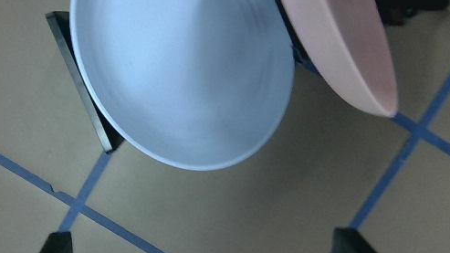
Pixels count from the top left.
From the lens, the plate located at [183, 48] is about 353 mm away.
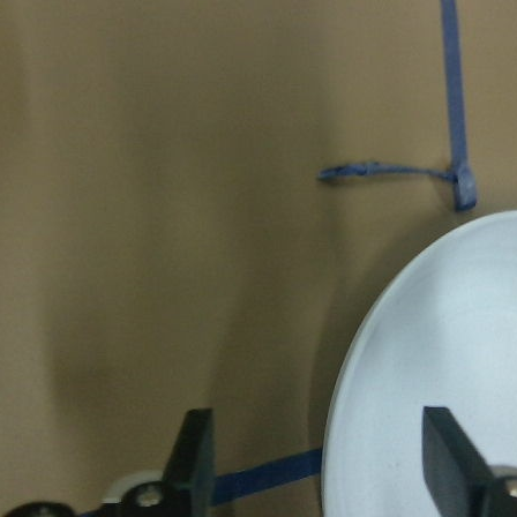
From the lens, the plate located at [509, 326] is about 253 mm away.
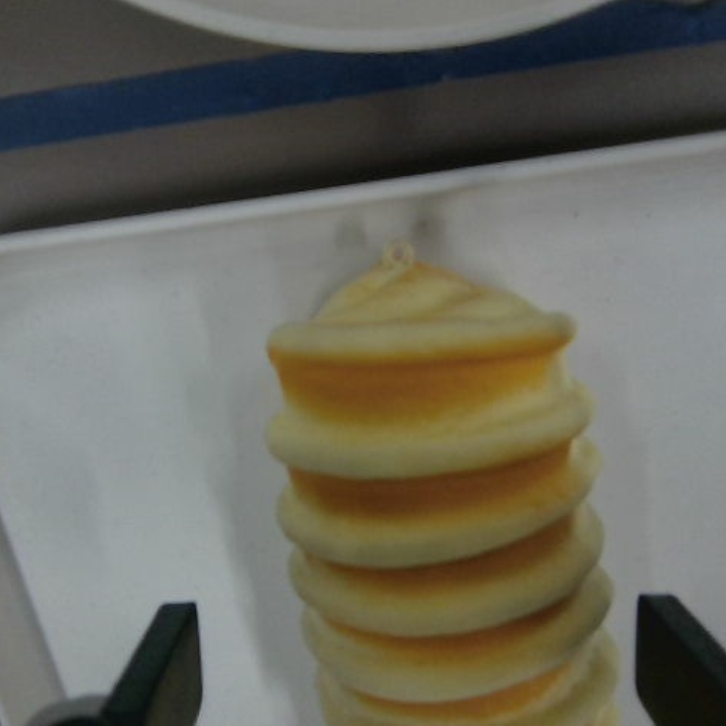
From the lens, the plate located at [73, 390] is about 158 mm away.
